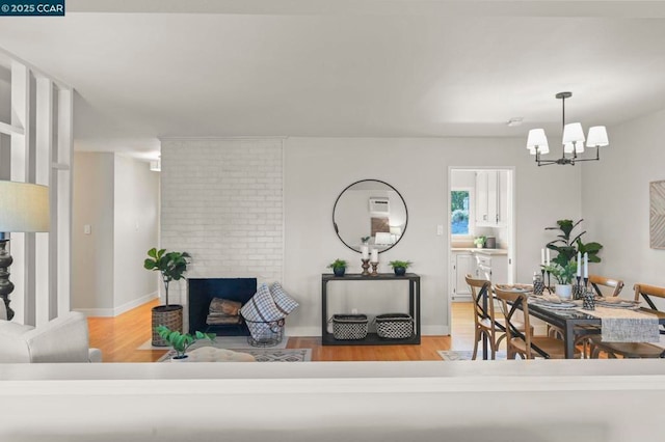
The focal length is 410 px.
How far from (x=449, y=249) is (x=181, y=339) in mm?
4019

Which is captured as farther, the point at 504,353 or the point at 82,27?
the point at 504,353

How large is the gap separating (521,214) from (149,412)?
499 centimetres

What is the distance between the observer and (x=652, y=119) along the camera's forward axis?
4051 millimetres

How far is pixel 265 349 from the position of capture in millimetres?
4578

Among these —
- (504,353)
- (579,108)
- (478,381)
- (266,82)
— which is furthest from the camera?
(504,353)

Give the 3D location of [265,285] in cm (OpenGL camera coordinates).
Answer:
(-79, -76, -484)

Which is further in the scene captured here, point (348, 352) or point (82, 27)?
point (348, 352)

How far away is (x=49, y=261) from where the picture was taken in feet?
9.90

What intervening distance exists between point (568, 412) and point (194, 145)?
4.80m

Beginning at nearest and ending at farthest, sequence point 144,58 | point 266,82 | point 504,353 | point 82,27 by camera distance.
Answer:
point 82,27, point 144,58, point 266,82, point 504,353

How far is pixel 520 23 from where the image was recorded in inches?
87.0

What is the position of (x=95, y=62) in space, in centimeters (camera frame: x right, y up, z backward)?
(-158, 105, -273)

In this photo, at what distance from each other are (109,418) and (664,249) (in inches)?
182

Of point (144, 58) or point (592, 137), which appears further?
point (592, 137)

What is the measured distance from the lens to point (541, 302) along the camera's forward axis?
3.25 meters

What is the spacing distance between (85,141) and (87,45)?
342cm

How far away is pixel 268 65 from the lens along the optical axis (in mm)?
2799

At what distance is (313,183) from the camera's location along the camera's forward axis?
520cm

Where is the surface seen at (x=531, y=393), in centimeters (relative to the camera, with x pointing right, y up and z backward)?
(68, -59, -140)

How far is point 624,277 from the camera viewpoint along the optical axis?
14.7 feet

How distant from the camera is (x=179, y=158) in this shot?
516 centimetres

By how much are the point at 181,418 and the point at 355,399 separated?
589mm
